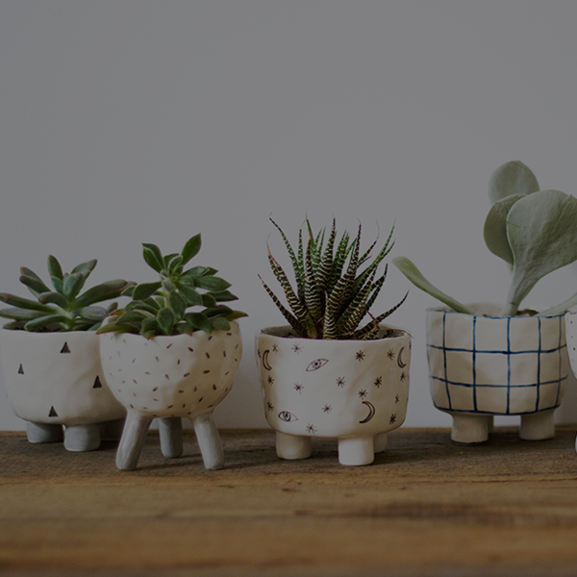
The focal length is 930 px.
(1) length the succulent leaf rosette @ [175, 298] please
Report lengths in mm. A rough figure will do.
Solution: About 86 millimetres.
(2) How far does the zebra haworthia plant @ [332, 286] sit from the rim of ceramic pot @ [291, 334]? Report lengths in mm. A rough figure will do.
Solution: That's roughly 55 millimetres.
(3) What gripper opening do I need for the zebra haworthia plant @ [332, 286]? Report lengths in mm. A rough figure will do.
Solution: Probably around 101 millimetres.
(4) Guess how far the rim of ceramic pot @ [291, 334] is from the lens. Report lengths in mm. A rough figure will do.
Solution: It's roughly 634 millimetres from the lens.
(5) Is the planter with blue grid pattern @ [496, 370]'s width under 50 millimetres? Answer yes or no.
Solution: no
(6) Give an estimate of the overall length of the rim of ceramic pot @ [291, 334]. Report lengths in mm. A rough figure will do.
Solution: It measures roughly 103 millimetres.
